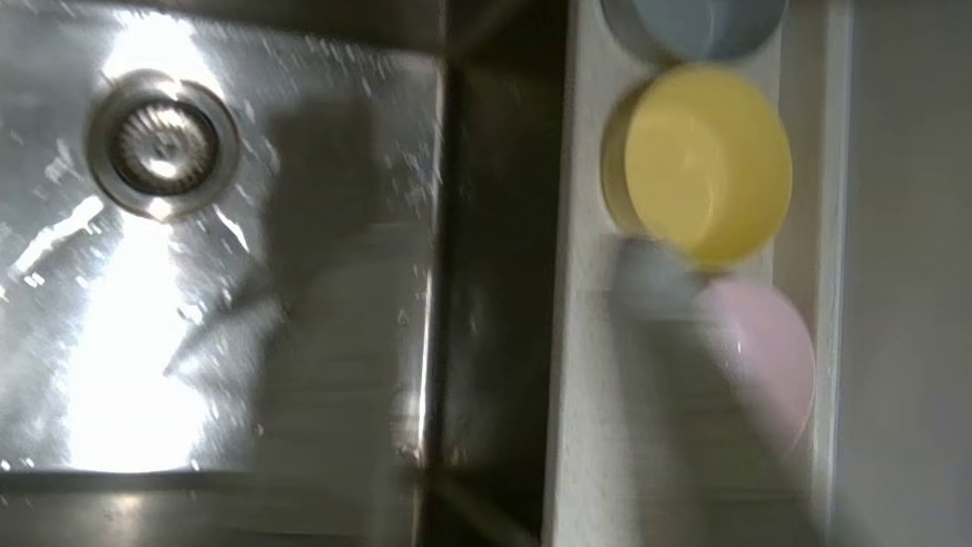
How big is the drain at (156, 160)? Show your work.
Physical span ≈ 11.8 cm
Opposite edges: (141, 213), (181, 80)
Span in the image = √((181 - 141)² + (213 - 80)²) = 139 px
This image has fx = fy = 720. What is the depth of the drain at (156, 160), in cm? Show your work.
Depth = focal length × physical span / span in the image = 720 × 11.8 / 139 = 61.1 cm
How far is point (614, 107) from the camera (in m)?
0.486
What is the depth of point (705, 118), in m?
0.482
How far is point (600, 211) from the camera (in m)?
0.475
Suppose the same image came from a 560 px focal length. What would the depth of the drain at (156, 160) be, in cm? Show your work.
Depth = focal length × physical span / span in the image = 560 × 11.8 / 139 = 47.5 cm
